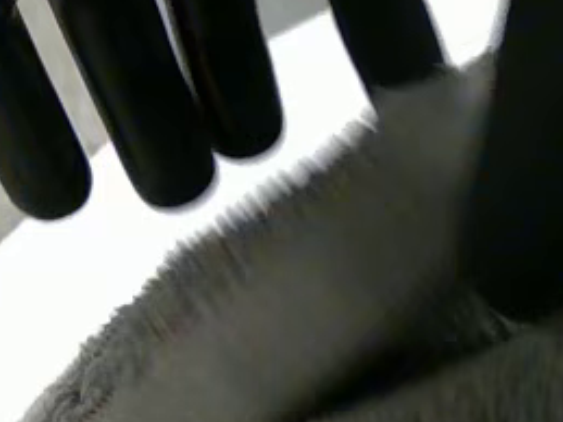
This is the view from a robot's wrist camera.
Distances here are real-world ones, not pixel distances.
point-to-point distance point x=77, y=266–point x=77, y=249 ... 3 cm
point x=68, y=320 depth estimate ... 45 cm
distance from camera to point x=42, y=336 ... 46 cm
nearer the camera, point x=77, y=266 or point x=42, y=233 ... point x=77, y=266
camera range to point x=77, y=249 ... 56 cm
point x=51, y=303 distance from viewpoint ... 49 cm
